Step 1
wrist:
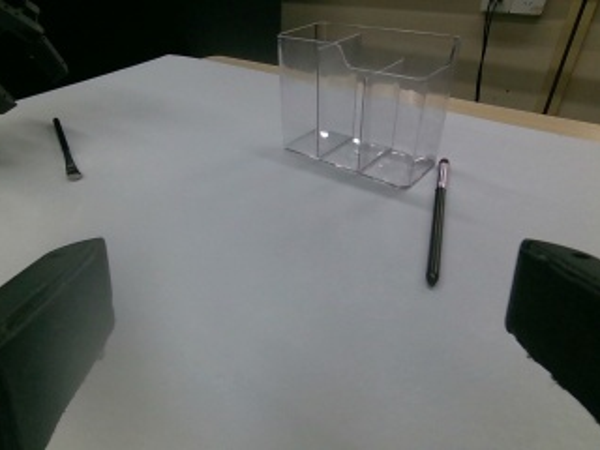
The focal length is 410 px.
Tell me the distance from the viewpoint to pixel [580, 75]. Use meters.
approx. 1.27 meters
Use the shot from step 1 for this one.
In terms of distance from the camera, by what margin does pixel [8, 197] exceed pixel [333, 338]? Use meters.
approx. 0.11 meters
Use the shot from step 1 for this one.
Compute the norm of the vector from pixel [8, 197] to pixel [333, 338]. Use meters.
approx. 0.30 meters
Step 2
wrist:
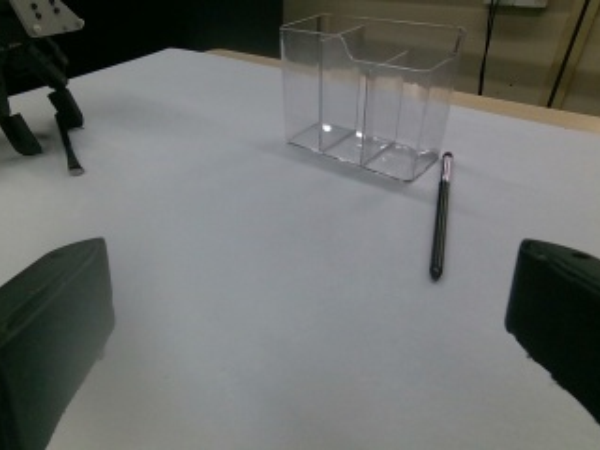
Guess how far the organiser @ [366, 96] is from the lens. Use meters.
approx. 0.30 meters
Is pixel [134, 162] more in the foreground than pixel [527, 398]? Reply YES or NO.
NO
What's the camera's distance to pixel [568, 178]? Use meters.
approx. 0.32 meters
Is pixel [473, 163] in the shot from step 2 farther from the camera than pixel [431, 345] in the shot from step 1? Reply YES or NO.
YES
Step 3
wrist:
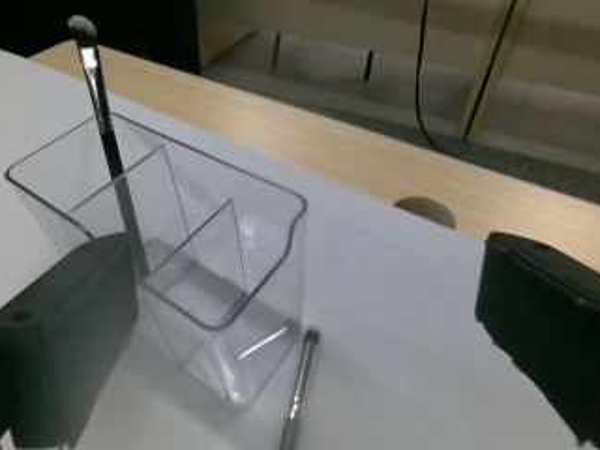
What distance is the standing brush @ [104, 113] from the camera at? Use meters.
approx. 0.20 meters
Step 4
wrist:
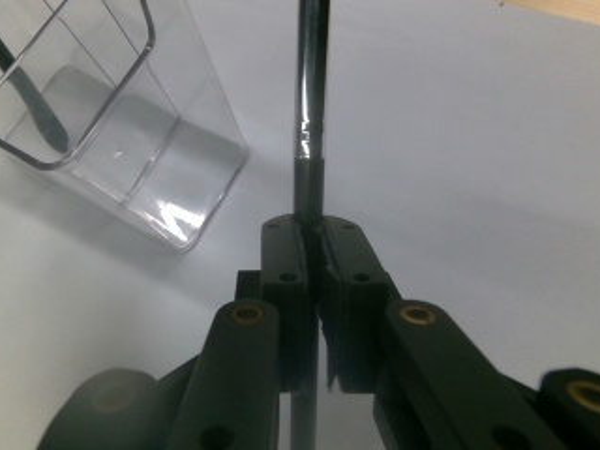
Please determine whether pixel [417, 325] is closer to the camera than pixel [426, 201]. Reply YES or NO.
YES
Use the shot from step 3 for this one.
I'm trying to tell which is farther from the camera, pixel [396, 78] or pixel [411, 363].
pixel [396, 78]
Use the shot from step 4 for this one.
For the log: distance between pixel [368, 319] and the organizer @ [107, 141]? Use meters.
approx. 0.07 meters
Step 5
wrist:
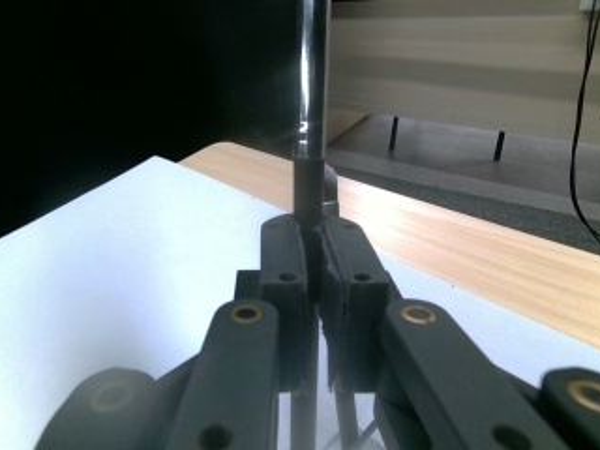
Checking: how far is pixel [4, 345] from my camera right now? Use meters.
approx. 0.28 meters
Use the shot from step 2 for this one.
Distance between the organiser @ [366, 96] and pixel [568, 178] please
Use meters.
approx. 0.17 meters
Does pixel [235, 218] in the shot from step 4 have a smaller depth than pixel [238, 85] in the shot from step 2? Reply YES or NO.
YES
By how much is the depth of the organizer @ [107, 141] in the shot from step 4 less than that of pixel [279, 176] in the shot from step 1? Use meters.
0.24 meters
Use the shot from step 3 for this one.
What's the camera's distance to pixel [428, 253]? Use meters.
approx. 0.27 meters
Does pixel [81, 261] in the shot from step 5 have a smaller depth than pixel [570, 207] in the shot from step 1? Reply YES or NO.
NO
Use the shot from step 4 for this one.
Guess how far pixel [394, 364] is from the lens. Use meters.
approx. 0.07 meters
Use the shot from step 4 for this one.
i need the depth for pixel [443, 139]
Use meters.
approx. 0.18 meters
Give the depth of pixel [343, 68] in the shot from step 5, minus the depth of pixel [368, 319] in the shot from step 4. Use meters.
1.44 meters
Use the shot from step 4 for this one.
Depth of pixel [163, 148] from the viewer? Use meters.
approx. 0.12 meters
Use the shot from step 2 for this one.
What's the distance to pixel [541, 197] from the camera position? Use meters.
approx. 0.30 meters
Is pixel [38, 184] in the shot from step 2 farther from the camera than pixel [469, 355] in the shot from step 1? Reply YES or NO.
YES
